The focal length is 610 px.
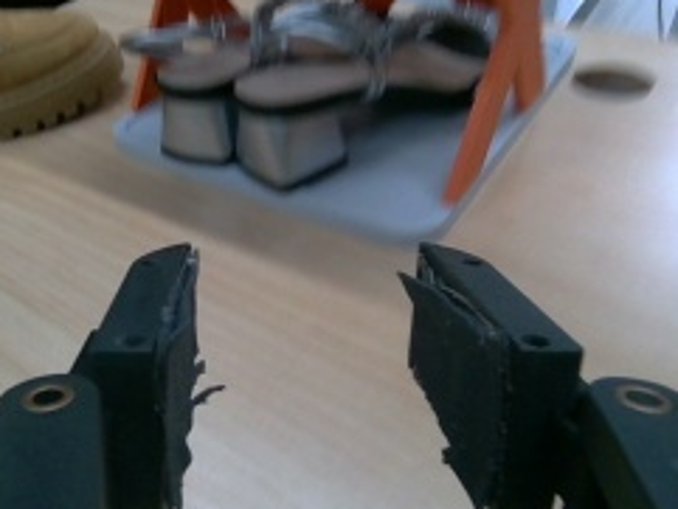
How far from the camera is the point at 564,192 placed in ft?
1.16

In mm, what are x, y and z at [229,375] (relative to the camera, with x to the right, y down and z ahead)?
(-48, 53, 262)

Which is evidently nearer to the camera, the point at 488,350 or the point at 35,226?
the point at 488,350

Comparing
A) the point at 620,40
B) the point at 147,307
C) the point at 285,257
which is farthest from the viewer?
the point at 620,40

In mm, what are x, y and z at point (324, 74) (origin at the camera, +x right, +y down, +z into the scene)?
(-9, -98, 336)

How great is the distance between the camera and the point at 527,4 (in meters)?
0.32

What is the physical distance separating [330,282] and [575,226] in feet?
0.42

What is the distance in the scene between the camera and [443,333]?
0.09 metres

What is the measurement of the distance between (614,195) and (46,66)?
1.233ft

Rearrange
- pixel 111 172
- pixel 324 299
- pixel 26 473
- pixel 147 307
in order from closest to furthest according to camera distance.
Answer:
1. pixel 26 473
2. pixel 147 307
3. pixel 324 299
4. pixel 111 172

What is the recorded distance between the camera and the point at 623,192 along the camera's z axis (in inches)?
13.79

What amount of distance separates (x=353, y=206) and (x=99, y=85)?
246 mm

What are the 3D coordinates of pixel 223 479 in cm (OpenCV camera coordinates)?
(-4.4, 8.5, 22.6)

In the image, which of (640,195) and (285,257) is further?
(640,195)

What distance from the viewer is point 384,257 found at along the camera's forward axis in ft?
1.04

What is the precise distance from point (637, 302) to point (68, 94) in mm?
383

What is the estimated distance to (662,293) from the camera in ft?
0.96

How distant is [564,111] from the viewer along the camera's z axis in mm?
417

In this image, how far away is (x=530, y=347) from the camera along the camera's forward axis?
0.07 m

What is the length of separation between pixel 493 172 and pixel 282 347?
0.563 feet

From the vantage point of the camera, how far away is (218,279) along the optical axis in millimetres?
307

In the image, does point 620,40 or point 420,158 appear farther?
point 620,40

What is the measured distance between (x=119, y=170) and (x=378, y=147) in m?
0.17
